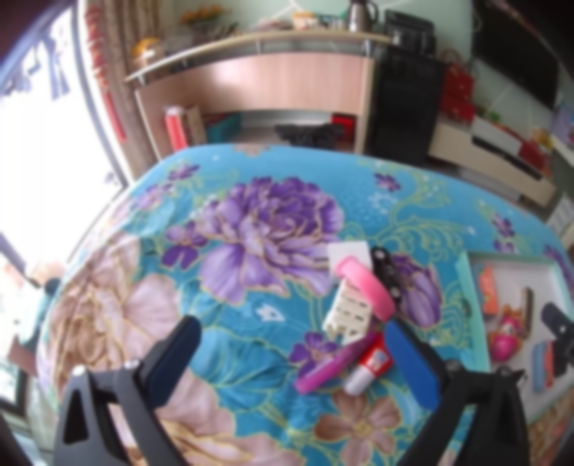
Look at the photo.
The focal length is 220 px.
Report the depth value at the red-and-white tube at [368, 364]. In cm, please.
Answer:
Looks like 15.6 centimetres.
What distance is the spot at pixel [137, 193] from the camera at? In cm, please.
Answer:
The depth is 33.6 centimetres.
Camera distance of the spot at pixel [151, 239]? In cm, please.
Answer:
Close to 25.2 centimetres.
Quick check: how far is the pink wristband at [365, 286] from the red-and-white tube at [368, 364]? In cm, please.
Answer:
Straight line: 6.6 centimetres.
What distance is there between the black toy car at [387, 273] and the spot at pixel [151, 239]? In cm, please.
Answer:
Straight line: 28.7 centimetres.
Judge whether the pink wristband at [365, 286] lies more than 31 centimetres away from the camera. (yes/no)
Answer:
No
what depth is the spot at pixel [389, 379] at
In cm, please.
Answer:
About 15.9 centimetres.
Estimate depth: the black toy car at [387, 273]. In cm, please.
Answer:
About 19.6 centimetres from the camera.
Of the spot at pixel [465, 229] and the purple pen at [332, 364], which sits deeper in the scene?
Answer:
Probably the spot at pixel [465, 229].
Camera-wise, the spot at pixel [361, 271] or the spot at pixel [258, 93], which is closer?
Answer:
The spot at pixel [361, 271] is nearer.
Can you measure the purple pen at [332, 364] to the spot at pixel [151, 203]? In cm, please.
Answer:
Just about 35.3 centimetres.
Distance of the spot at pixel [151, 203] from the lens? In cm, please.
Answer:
31.1 centimetres.
